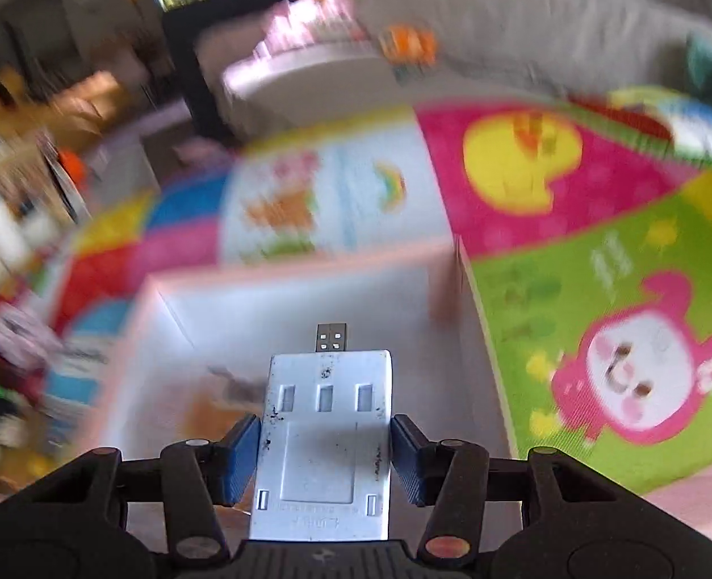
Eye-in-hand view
Tell me the distance from the viewpoint to point (x=30, y=54). Give it in m. Roughly is fine. -> Around 3.5 metres.
How far apart, point to point, are the pink box at (x=158, y=303) and point (x=388, y=6)? Give it in m. Roughly is fine. -> Around 1.6 metres.
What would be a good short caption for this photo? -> Gripper holding a USB device over a box
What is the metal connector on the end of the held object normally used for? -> Plugging into a USB port
Any idea how far point (x=298, y=36) is from point (x=110, y=113)? Give it in m. Roughly is fine. -> Around 1.1 metres.
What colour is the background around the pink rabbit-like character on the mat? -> Green
